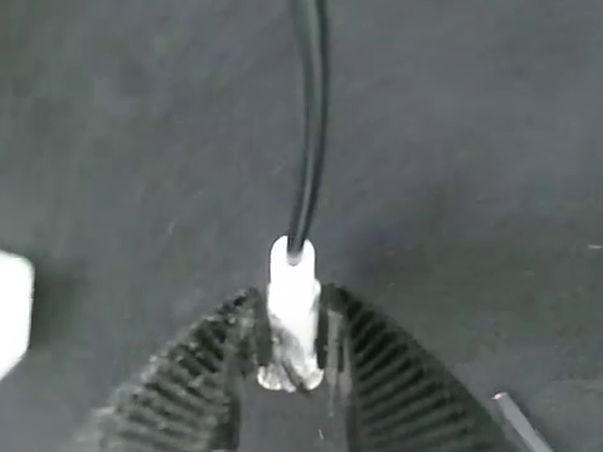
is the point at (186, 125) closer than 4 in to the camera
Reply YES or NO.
NO.

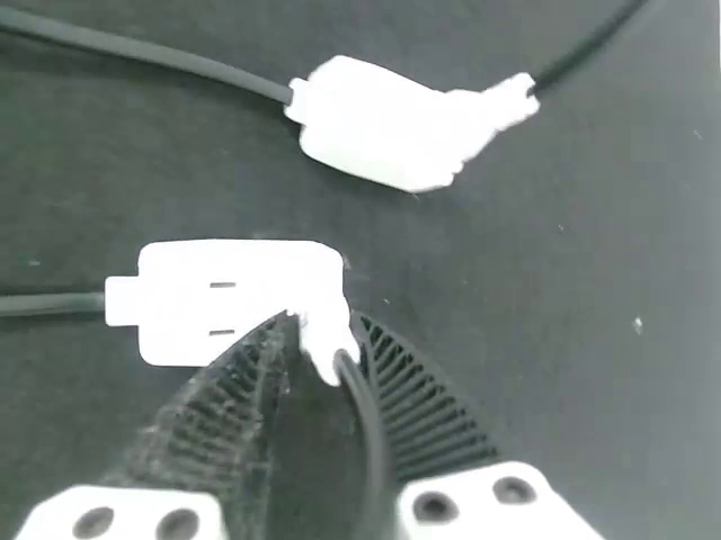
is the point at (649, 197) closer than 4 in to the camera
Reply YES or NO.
NO.

